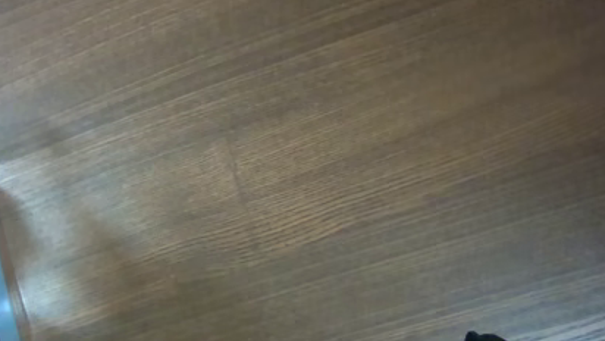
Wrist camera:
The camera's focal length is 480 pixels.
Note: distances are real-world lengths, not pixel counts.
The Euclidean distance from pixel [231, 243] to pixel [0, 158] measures 21.8 cm.
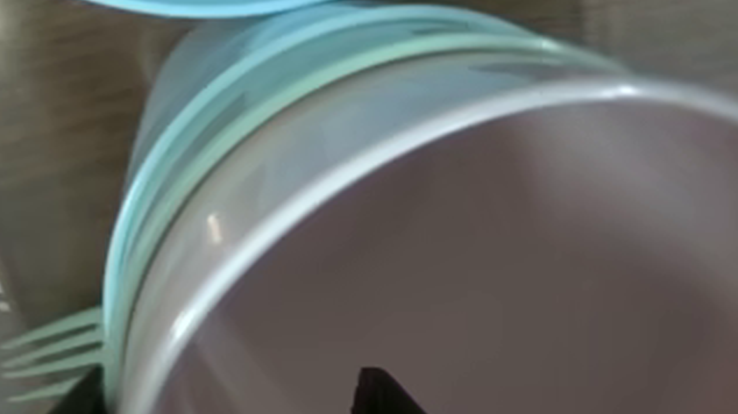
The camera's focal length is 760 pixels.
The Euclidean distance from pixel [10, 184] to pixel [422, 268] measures 10.0 cm.
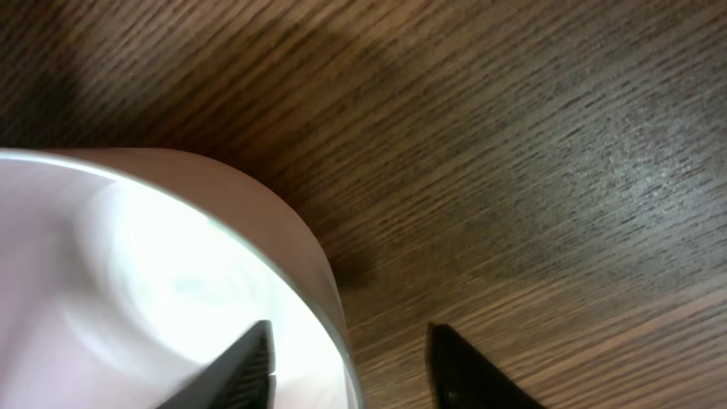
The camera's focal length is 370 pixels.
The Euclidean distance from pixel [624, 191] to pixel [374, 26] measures 8.5 cm.
